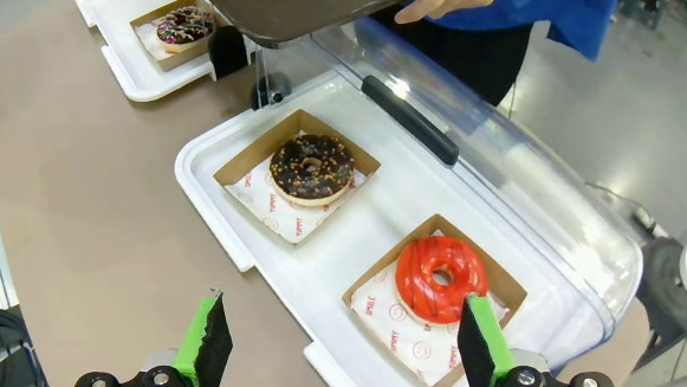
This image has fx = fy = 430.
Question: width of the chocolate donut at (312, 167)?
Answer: I'd say 9.1 cm.

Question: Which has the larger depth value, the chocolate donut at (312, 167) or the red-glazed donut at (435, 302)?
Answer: The chocolate donut, by depth.

